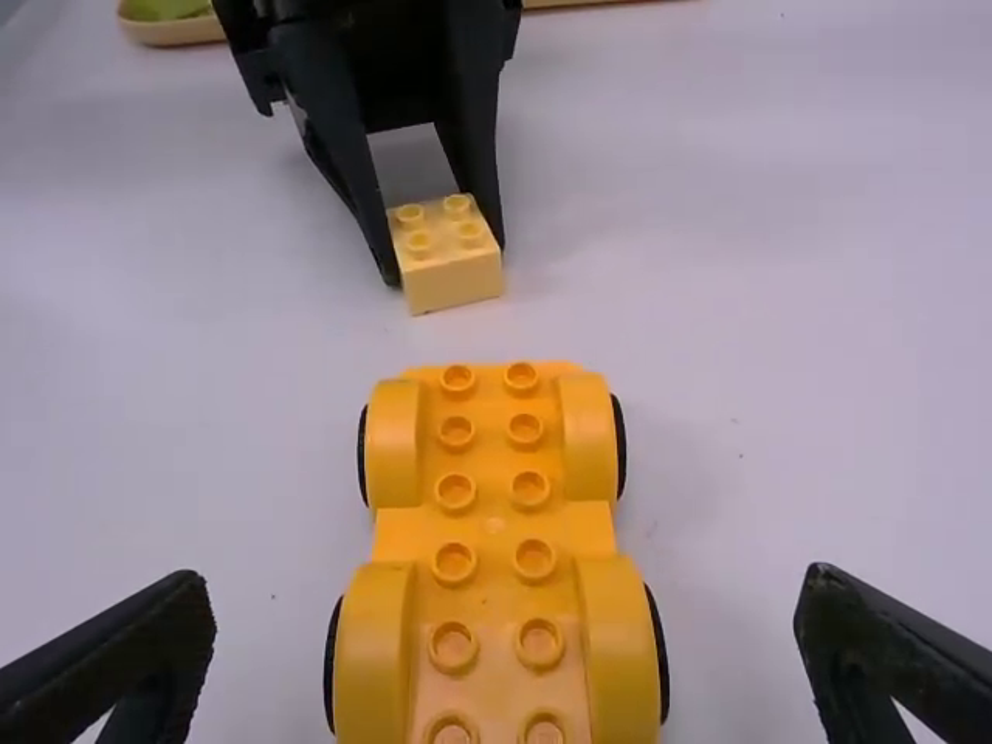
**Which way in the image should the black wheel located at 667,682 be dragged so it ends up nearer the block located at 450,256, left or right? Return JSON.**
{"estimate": "left"}

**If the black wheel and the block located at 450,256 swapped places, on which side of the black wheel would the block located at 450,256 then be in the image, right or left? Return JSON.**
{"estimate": "right"}

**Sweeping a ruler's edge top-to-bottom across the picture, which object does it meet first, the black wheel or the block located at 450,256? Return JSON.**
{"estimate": "the block"}

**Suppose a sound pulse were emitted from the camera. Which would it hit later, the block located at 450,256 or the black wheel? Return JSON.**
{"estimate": "the block"}

